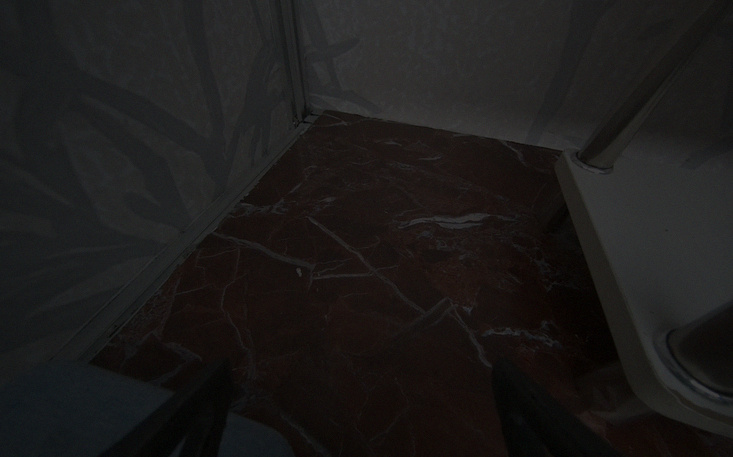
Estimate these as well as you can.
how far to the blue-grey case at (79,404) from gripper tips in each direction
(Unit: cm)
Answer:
left by 13.4 cm, down by 3.7 cm and forward by 1.4 cm
